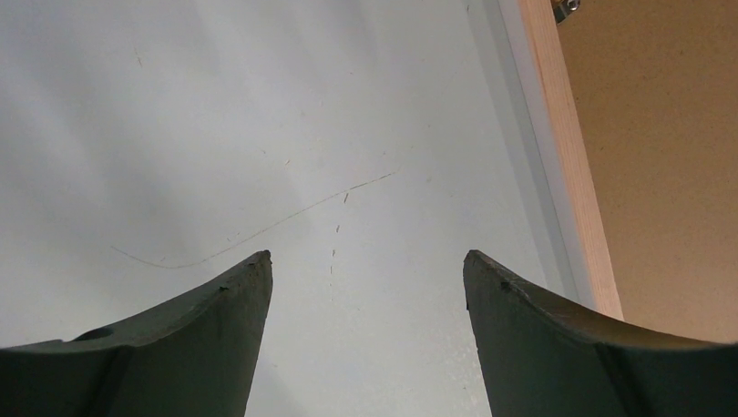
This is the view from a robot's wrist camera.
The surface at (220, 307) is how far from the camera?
9.9 centimetres
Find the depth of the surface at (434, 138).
21.5 centimetres
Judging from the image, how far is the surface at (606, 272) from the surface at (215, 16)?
26.3 centimetres
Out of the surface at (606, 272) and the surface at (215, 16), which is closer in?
The surface at (215, 16)
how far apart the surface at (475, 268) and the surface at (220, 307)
8.1 centimetres
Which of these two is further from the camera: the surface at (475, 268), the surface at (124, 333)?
The surface at (475, 268)
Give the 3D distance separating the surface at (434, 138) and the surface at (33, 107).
21.2 centimetres
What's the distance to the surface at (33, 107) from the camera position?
20.4 centimetres
